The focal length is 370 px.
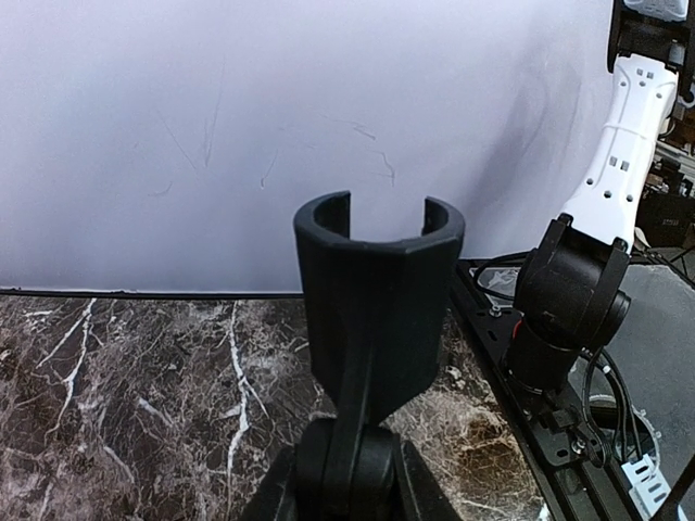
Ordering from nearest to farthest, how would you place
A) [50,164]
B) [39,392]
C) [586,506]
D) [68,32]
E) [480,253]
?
1. [586,506]
2. [39,392]
3. [68,32]
4. [50,164]
5. [480,253]

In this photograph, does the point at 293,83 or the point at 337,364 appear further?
the point at 293,83

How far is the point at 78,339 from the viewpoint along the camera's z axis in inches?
12.24

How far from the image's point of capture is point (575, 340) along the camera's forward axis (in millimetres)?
228

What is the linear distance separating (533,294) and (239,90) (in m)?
0.33

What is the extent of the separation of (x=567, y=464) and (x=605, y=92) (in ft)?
1.57

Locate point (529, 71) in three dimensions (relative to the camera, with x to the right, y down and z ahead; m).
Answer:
(0.233, -0.233, 0.373)

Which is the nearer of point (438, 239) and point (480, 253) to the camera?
point (438, 239)

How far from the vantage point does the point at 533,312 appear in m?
0.24

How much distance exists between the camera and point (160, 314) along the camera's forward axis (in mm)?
361

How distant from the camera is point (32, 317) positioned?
1.062 feet

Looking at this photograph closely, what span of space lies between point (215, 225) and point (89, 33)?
0.28m

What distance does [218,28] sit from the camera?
31.4 cm

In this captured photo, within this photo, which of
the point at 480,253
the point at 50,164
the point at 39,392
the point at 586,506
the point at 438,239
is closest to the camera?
the point at 438,239

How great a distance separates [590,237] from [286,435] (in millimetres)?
265

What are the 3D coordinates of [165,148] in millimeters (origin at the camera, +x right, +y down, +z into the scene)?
(-191, -126, 370)

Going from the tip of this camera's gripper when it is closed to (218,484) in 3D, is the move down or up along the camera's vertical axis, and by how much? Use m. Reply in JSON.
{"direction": "down", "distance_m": 0.098}

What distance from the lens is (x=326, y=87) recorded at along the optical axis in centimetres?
36.3

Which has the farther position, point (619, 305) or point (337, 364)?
point (619, 305)

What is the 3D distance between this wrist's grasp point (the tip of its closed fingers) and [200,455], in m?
0.19

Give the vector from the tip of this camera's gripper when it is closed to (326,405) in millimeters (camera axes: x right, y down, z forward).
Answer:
(-12, 61, 191)

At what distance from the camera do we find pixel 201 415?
0.26 metres

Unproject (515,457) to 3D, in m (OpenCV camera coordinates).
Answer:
(0.138, 0.153, 0.241)

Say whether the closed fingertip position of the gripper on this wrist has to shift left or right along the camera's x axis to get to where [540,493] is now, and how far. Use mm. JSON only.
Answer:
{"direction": "right", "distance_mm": 147}

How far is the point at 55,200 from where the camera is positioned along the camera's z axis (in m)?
0.37

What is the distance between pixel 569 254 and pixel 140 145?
0.43 m

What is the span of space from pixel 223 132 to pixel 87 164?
175 millimetres
